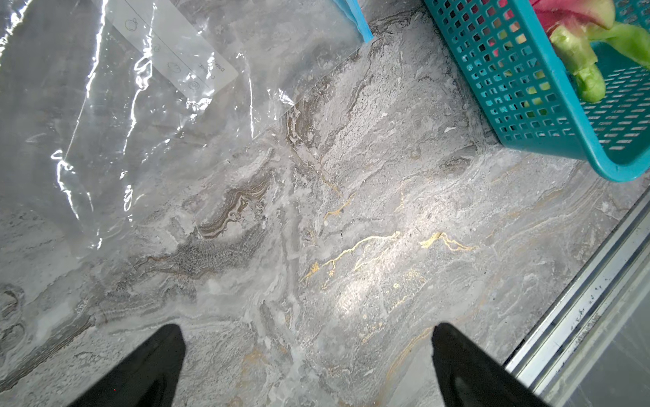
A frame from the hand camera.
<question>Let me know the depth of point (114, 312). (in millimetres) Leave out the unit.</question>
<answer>230</answer>
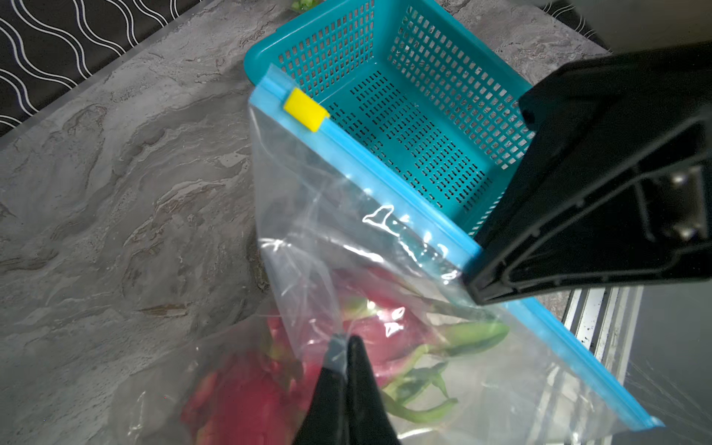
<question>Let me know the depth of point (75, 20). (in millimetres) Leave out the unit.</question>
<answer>331</answer>
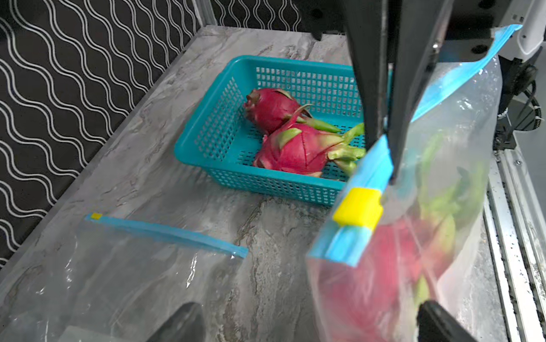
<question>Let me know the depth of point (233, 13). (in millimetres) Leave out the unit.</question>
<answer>886</answer>
